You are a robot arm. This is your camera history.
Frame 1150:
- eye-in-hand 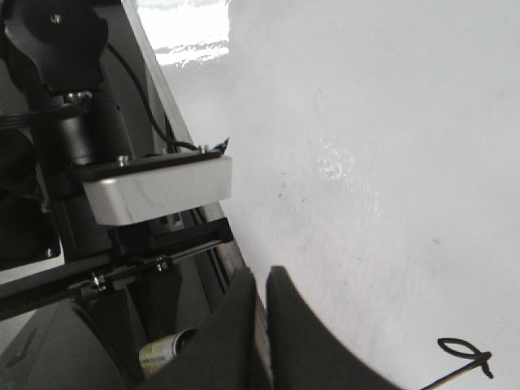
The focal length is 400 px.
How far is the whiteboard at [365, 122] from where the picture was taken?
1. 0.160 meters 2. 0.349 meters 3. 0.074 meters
2
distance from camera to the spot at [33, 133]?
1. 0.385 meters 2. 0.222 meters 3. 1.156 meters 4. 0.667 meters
2
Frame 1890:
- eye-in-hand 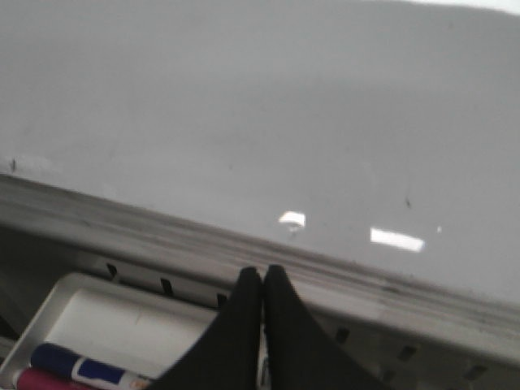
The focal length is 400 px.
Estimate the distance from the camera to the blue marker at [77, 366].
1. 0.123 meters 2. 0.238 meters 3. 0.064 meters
2
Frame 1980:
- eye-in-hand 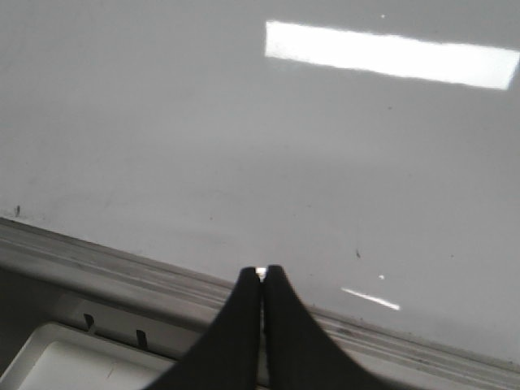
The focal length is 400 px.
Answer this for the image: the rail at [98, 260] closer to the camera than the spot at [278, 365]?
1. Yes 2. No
2
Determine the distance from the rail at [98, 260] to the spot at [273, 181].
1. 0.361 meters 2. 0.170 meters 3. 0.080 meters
3
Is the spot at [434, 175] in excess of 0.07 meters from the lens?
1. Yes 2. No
1
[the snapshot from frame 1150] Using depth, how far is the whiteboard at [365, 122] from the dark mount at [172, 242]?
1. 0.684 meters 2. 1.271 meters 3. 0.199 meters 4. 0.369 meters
3
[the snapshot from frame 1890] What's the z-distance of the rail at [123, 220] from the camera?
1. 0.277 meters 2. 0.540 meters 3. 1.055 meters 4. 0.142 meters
4
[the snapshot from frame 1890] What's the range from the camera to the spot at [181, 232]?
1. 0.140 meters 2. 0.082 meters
1
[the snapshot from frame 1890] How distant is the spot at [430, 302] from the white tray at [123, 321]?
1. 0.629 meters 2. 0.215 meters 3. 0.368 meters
2
